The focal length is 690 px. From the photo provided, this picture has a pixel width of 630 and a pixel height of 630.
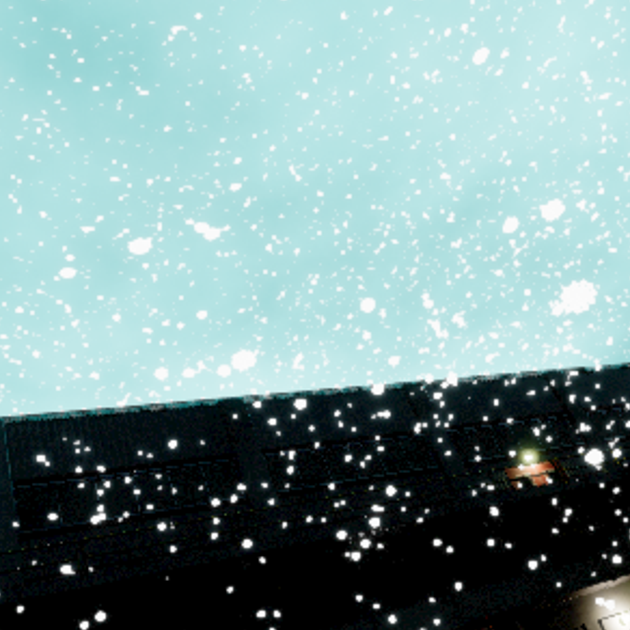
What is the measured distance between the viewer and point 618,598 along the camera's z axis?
79.6ft

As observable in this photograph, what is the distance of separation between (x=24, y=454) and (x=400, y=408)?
46.0ft

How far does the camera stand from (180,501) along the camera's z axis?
883 inches

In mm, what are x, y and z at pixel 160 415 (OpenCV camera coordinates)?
(-5368, 3791, 24551)

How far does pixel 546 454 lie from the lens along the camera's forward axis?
2866cm

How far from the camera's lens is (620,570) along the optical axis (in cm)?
2356

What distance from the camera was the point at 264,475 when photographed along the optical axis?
23657 mm

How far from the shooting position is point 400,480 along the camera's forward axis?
25.4m

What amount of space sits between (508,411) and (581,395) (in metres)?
4.78

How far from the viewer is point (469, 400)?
29.6 m

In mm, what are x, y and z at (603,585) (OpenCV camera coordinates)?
(10619, 10071, 23450)

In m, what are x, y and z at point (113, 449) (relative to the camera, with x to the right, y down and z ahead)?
(-6.63, 4.71, 23.03)

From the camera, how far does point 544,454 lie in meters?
28.6

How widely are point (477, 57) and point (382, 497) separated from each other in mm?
19796

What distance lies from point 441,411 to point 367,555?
8293mm

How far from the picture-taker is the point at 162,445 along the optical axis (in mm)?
23661
